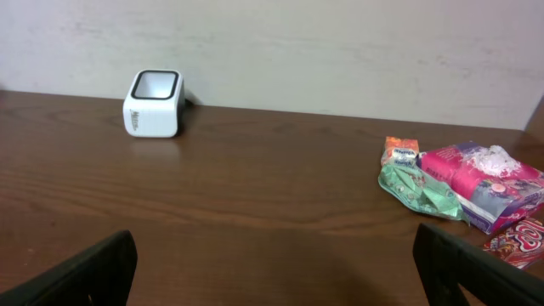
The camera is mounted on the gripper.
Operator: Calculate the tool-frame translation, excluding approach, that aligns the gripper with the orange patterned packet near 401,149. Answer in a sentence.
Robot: Aligning the claw with the orange patterned packet near 401,149 in the end effector's frame takes 21 cm right and 11 cm down.
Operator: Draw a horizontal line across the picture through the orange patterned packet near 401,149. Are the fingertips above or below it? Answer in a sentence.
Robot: In the picture, the fingertips are below the orange patterned packet near 401,149.
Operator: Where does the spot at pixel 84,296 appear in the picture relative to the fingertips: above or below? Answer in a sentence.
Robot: The spot at pixel 84,296 appears below the fingertips in the picture.
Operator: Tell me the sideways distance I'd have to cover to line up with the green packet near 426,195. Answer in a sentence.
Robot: The lateral move that lines the hand up with the green packet near 426,195 is 19 cm right.
